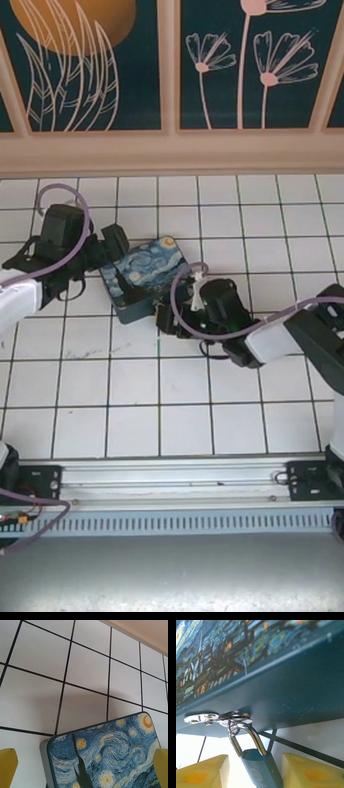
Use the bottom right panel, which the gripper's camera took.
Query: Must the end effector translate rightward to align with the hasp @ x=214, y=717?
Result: no
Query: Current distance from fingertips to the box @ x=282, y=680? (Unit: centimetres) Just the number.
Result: 6.7
